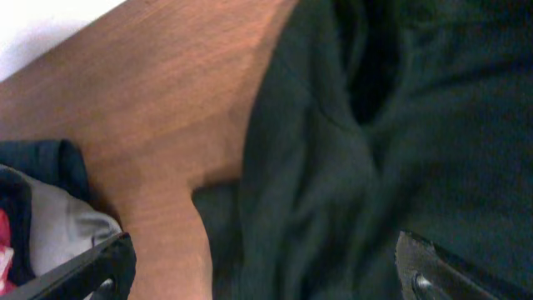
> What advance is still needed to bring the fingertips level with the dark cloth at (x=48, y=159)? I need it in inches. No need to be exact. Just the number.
7
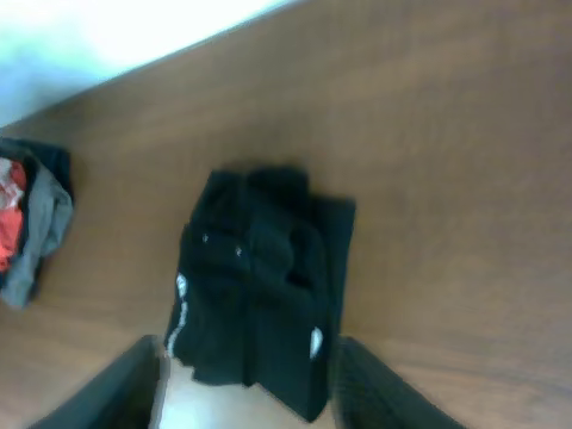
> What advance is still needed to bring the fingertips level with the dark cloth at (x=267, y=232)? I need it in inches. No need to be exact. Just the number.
10
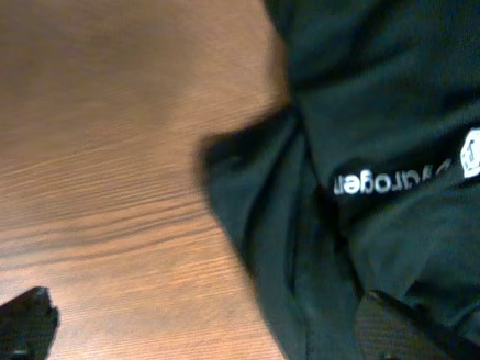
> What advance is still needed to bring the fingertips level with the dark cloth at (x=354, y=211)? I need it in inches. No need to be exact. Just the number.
4
